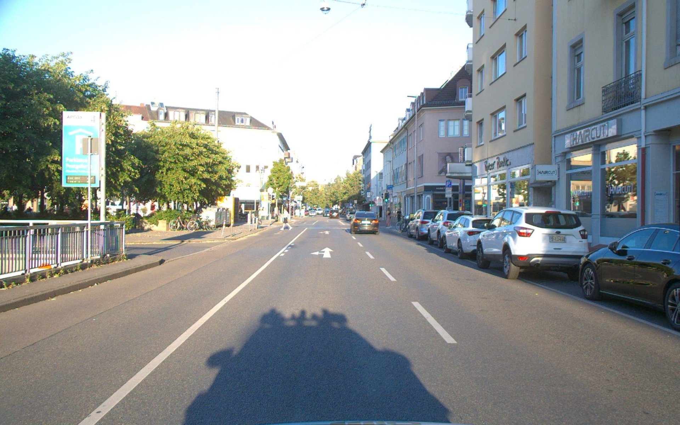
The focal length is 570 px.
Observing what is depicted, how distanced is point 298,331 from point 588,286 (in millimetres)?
6135

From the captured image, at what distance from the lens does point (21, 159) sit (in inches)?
952

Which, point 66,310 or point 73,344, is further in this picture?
point 66,310

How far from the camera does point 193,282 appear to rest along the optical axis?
12.4m

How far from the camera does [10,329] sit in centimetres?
750

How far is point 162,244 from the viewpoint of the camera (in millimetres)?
26087

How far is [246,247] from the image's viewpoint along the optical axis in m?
25.5

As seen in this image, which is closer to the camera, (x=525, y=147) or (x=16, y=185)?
(x=16, y=185)

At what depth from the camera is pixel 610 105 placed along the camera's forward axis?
1884 centimetres

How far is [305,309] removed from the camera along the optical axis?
8.88 meters

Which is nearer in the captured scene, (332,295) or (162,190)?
(332,295)

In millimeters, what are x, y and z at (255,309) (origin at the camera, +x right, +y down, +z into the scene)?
(-1403, 1493, 8930)

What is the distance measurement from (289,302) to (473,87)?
3043cm

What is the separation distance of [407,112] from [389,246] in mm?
51234

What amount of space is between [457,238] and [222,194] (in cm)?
3208

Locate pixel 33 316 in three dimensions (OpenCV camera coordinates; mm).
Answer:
(-4650, 1522, 8525)

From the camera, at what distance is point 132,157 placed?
101ft

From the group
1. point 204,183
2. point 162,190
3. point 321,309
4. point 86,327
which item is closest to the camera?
point 86,327

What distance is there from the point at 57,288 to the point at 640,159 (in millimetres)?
15900

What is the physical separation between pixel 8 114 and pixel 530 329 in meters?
24.9

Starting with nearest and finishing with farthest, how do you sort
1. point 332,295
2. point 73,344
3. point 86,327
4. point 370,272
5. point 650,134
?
point 73,344
point 86,327
point 332,295
point 370,272
point 650,134

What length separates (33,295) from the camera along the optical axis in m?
10.1

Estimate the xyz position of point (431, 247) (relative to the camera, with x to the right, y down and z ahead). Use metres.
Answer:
(3.76, 1.58, 25.03)
